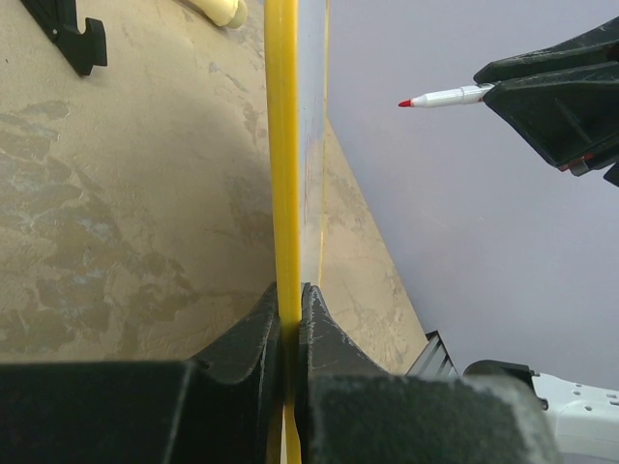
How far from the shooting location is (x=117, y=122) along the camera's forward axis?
0.29 metres

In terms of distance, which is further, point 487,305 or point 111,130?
point 487,305

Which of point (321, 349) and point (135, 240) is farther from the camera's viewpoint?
point (135, 240)

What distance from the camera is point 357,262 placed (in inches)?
22.39

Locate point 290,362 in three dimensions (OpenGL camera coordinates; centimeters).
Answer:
(-0.7, -3.6, -10.7)

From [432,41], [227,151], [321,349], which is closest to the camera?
[321,349]

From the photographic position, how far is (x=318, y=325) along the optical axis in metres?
0.11

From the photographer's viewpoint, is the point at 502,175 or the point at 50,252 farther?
the point at 502,175

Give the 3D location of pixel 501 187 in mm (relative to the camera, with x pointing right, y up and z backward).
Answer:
(318, 82, -642)

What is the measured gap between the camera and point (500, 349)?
0.66m

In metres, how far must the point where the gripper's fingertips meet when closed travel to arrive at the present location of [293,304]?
0.04

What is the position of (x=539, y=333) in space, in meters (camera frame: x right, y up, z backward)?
(0.377, -0.167, -0.630)

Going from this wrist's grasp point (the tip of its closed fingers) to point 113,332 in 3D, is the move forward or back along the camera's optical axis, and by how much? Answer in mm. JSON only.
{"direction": "forward", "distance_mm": 75}

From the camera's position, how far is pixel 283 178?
0.09 metres

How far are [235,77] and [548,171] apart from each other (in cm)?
50.9

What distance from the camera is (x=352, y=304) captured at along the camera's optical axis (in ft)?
1.63

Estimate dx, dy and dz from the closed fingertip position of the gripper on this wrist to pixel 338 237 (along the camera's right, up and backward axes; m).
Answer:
(0.042, 0.021, -0.407)

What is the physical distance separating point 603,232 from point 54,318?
69.9 centimetres

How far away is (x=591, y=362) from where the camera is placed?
0.60 meters

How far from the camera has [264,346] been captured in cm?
9.2

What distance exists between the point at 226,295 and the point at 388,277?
1.272ft

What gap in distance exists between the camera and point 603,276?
58.2 cm

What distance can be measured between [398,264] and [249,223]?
1.400 feet

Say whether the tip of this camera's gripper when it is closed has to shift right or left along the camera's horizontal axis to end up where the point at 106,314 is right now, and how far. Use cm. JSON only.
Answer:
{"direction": "left", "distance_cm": 11.7}

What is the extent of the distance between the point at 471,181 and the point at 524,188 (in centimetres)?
8.5

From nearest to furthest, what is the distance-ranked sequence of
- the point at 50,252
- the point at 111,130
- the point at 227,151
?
the point at 50,252, the point at 111,130, the point at 227,151

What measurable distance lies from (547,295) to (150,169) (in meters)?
0.63
